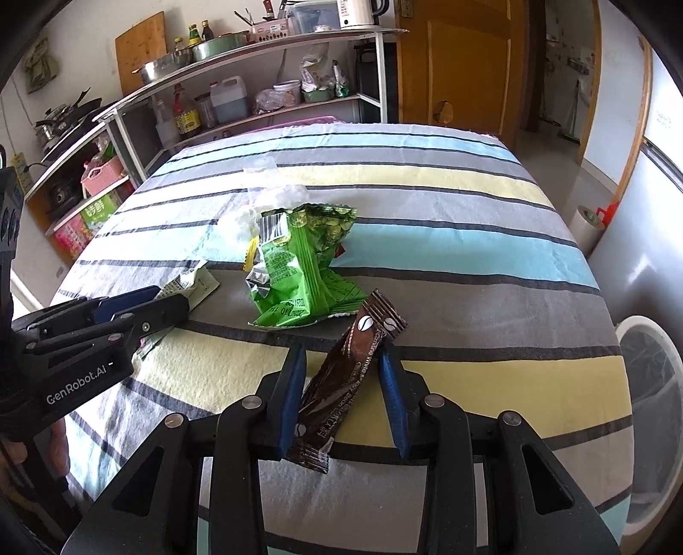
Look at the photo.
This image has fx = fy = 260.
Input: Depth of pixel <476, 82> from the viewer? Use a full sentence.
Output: Pixel <476, 82> has a depth from the camera of 85.3 cm.
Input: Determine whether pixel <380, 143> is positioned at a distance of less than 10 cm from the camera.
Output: nope
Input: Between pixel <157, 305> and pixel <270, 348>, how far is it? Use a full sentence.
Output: Between pixel <270, 348> and pixel <157, 305>, the distance is 7.3 cm.
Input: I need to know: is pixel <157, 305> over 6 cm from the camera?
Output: yep
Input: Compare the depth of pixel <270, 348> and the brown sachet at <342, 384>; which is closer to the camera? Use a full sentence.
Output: From the camera's viewpoint, the closer of pixel <270, 348> and the brown sachet at <342, 384> is the brown sachet at <342, 384>.
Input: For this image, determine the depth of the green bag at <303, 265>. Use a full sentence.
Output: The green bag at <303, 265> is at a depth of 12.5 cm.
